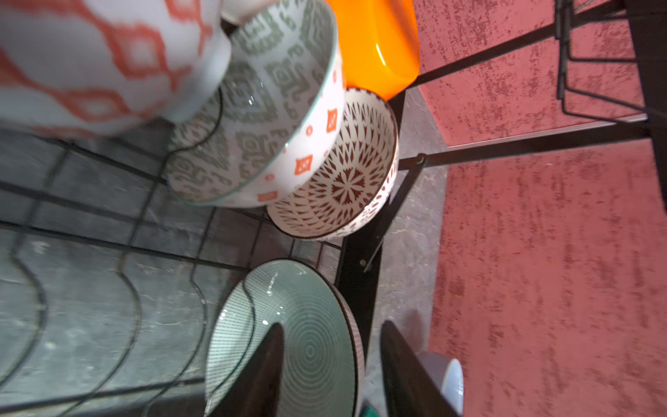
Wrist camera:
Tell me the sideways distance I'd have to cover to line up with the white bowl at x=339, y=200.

Right: 11 mm

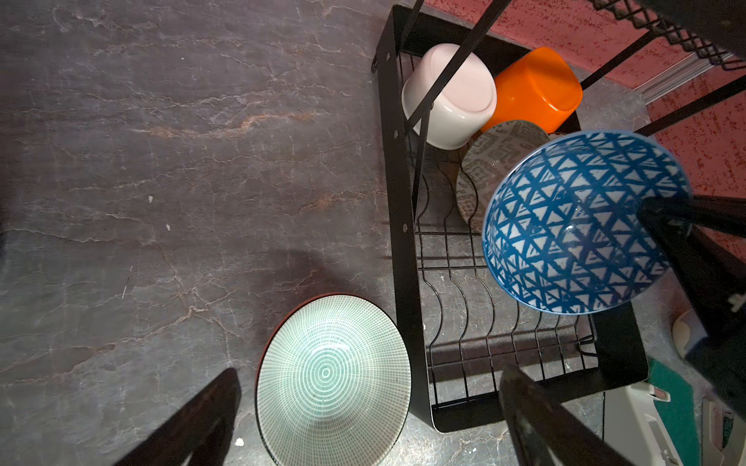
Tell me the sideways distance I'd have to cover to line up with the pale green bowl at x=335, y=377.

Left: 28 mm

